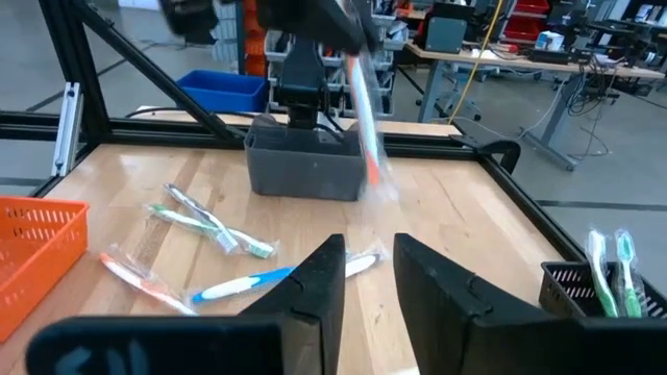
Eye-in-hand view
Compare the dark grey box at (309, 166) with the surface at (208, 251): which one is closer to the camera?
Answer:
the surface at (208, 251)
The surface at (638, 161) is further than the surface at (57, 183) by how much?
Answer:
248.7 centimeters
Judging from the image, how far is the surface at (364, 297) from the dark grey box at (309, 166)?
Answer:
20.2 centimeters
